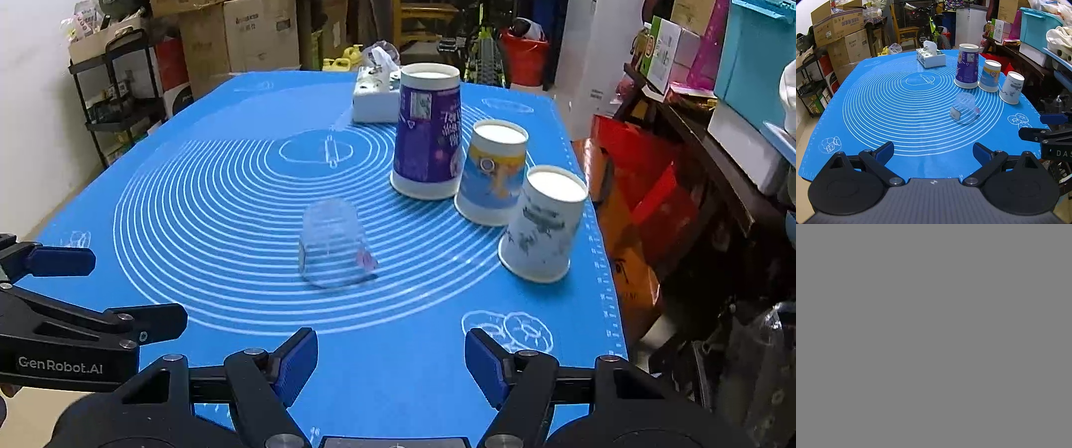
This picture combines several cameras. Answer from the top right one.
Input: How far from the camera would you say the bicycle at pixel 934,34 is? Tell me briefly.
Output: About 1.113 m.
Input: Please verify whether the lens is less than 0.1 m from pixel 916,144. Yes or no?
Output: No.
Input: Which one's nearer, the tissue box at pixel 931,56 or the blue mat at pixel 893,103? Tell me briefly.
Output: Pretty sure it's the blue mat.
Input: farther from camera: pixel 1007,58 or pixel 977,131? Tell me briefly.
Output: Pixel 1007,58.
